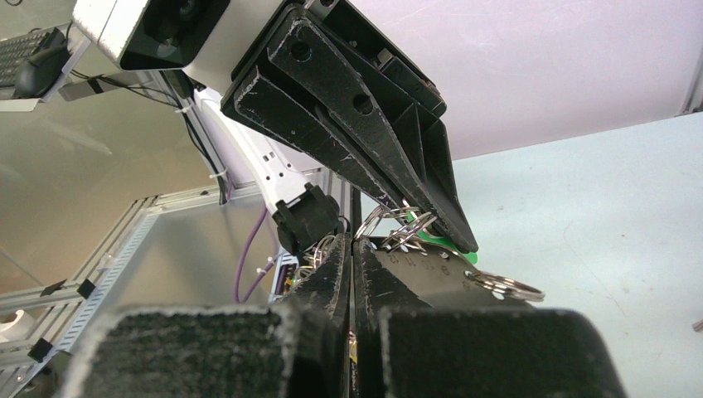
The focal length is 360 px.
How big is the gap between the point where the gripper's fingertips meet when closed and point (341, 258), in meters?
0.039

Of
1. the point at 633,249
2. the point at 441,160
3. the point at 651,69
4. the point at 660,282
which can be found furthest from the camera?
the point at 651,69

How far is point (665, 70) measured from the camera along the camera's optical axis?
2.275 ft

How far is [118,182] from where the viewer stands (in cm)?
117.1

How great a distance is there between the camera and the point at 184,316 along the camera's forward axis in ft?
0.111

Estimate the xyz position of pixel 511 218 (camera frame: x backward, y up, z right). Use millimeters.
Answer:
(-575, -29, 253)

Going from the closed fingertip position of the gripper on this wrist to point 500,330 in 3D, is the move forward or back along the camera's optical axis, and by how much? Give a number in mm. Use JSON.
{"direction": "back", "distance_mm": 117}

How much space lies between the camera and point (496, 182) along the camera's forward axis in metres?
0.652

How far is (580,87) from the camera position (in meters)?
0.715

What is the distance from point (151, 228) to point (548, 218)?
0.806m

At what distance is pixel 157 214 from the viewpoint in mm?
846

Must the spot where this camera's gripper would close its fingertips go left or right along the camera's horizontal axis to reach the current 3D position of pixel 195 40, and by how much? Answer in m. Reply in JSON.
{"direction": "left", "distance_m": 0.063}

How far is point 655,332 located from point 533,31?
0.528 m

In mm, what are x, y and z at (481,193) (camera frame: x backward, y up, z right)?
(-640, 12, 228)

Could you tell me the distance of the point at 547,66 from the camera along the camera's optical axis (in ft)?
2.270

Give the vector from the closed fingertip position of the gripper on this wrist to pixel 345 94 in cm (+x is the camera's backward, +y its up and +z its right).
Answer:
(0.1, 6.1, -0.3)

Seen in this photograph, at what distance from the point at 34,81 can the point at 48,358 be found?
429mm

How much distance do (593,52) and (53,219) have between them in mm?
1650

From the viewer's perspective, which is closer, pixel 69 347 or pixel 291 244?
pixel 291 244

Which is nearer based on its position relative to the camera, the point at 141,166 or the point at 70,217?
the point at 141,166

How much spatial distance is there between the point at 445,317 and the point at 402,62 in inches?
6.45

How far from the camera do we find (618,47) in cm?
66.8

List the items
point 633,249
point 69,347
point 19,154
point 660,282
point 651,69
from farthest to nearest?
point 19,154
point 651,69
point 69,347
point 633,249
point 660,282

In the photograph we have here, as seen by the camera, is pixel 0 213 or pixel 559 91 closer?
pixel 559 91

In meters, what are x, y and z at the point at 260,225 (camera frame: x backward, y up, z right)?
(-0.708, -0.049, -0.186)

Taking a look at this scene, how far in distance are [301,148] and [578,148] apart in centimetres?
68.7

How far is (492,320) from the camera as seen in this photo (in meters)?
0.033
